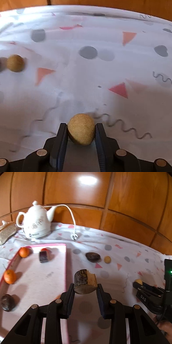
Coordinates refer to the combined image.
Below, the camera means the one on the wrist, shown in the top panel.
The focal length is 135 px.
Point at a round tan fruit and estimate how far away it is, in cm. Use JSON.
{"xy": [81, 131], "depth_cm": 10.7}
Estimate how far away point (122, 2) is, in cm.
29.1
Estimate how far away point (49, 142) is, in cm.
9.1
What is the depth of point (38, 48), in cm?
21.5
